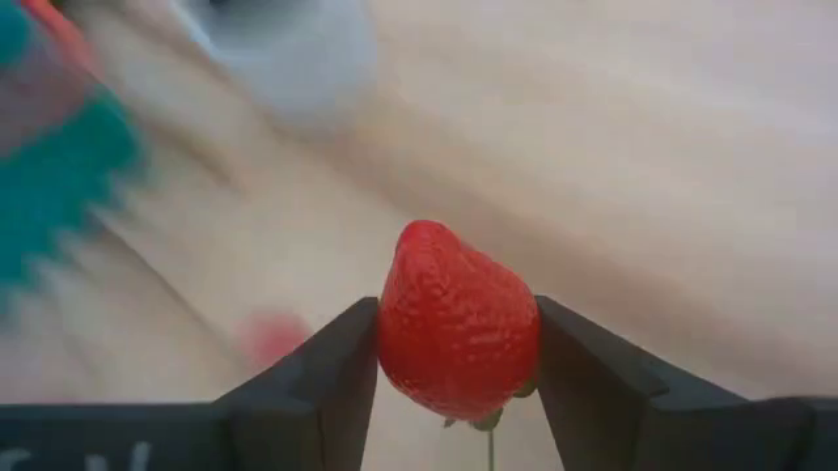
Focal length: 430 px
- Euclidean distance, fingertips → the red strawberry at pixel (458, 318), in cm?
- My estimate: 2.2 centimeters.
